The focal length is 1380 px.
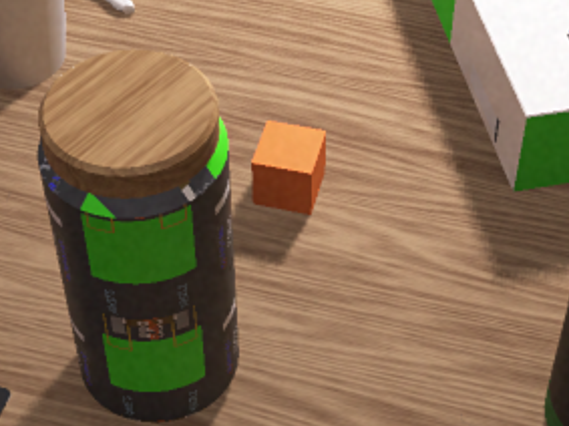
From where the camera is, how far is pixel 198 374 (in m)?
0.550

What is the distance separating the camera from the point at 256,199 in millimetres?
650

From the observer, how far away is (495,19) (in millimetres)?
663

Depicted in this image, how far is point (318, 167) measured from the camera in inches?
25.36

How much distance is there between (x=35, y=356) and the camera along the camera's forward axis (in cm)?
59.5

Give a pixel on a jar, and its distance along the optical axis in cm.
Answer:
(143, 232), 47.6 cm

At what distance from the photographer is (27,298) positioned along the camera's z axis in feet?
2.022
